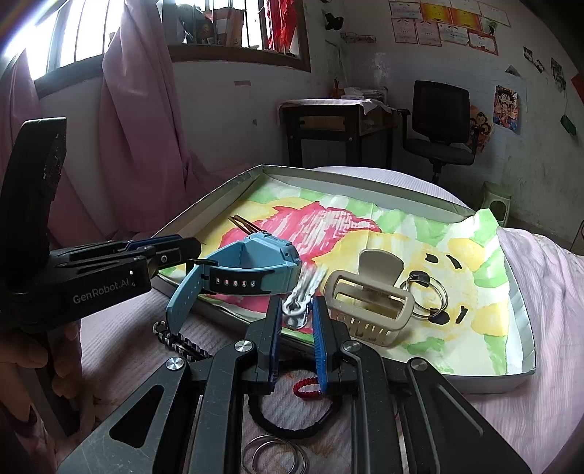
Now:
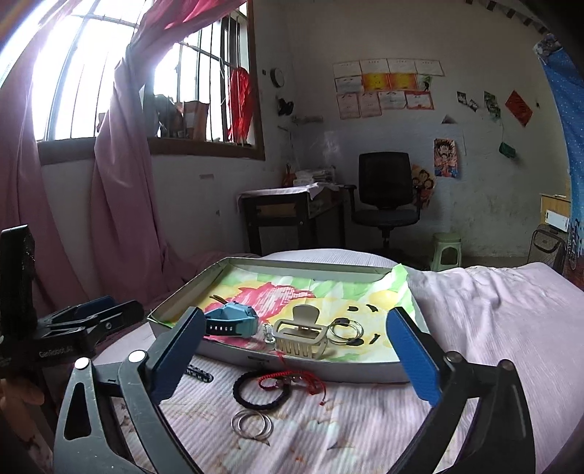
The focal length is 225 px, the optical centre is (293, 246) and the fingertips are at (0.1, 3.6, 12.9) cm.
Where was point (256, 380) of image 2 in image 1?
[290, 378]
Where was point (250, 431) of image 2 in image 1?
[272, 470]
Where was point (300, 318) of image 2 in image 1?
[370, 273]
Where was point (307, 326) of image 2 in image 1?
[381, 290]
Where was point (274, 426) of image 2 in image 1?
[310, 465]
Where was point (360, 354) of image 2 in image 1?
[446, 340]
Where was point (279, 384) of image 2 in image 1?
[329, 389]
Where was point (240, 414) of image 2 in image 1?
[257, 443]
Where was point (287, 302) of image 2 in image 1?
[343, 235]
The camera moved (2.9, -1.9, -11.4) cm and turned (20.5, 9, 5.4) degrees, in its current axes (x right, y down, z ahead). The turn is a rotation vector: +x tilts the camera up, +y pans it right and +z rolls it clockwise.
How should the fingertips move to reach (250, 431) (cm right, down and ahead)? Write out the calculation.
Match in image 1: (272, 470)
Lens distortion: too large to triangulate
Depth ≈ 13.8 cm
Right of the camera ≈ -3.6 cm
Down from the camera ≈ 15.5 cm
From the fingertips = (right, down, depth) − fingertips = (-3.6, 15.5, 13.8) − (0.1, 3.6, 12.9) = (-3.7, 11.9, 0.9) cm
Would the fingertips close on that exact spot? no
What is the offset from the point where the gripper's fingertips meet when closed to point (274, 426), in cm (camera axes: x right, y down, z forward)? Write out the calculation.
Match in image 1: (310, 465)
Lens distortion: too large to triangulate
Depth ≈ 14.5 cm
Right of the camera ≈ -1.7 cm
Down from the camera ≈ 15.4 cm
From the fingertips = (right, down, depth) − fingertips = (-1.7, 15.4, 14.5) − (0.1, 3.6, 12.9) = (-1.8, 11.8, 1.6) cm
Would the fingertips close on that exact spot? no
